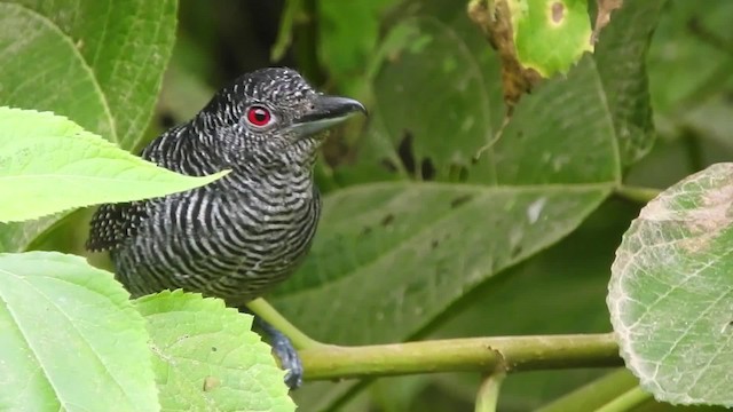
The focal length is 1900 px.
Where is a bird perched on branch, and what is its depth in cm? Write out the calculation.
Pixel: (231, 206)
Endpoints: (138, 295), (312, 87)
Apparent size = sqrt((312 - 138)^2 + (295 - 87)^2) = 271 px
Actual size ≈ 7.7 cm
Distance = focal length * actual size / apparent size = 1900 * 7.7 / 271 = 54.0 cm
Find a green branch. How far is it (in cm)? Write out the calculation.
Pixel: (460, 356)
Endpoints: (302, 363), (616, 349)
Apparent size = sqrt((616 - 302)^2 + (363 - 349)^2) = 314 px
Actual size ≈ 8.2 cm
Distance = focal length * actual size / apparent size = 1900 * 8.2 / 314 = 49.6 cm
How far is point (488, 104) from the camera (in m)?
0.639
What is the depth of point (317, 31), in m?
0.663
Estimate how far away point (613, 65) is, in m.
0.591
